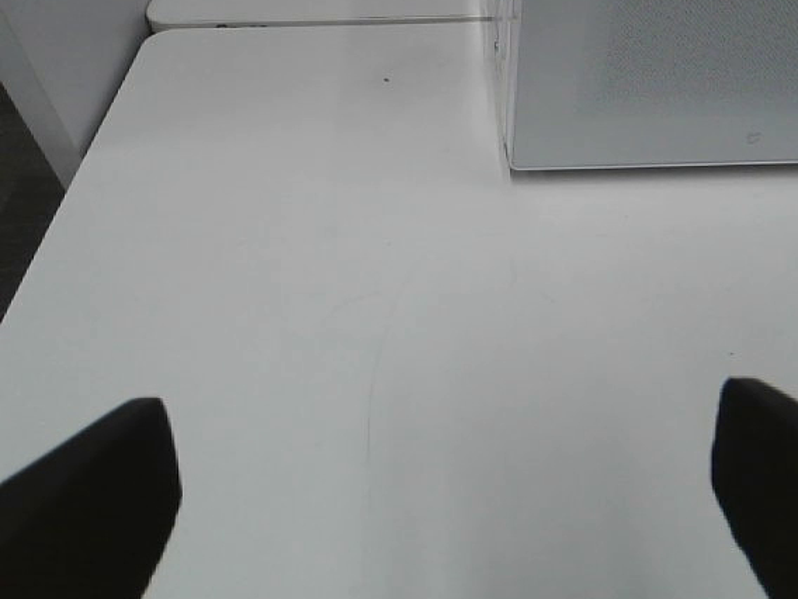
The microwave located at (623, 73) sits 39.5 cm from the gripper's fingertips.
